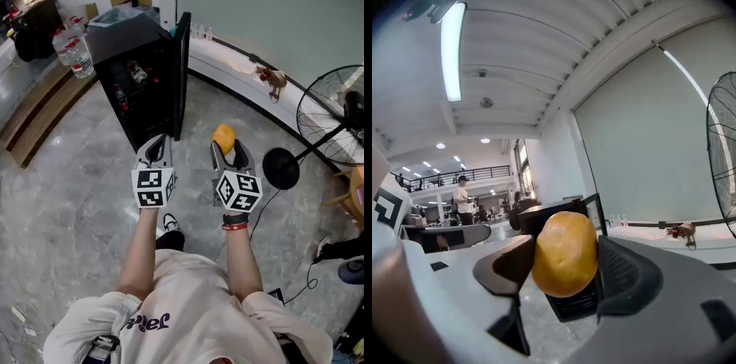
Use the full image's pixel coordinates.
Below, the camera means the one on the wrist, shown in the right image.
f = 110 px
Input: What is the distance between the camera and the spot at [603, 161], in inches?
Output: It's about 64.6 inches away.
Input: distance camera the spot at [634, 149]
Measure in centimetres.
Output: That's 116.8 centimetres.
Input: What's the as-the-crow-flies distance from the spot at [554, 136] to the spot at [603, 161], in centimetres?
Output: Close to 126.4 centimetres.
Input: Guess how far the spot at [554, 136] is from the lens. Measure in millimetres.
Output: That's 2335 millimetres.
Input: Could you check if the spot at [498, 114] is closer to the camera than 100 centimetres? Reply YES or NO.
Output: NO
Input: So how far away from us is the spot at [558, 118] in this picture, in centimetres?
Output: About 213.9 centimetres from the camera.
